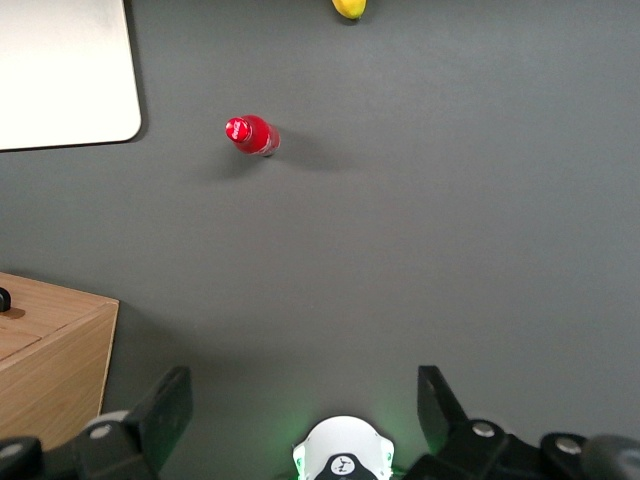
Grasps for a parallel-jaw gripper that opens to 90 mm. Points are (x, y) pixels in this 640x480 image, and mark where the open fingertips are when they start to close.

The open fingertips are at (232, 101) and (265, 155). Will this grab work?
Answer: Yes

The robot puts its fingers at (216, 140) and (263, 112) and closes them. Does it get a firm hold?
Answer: Yes

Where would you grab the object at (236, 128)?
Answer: [[215, 143], [272, 127]]

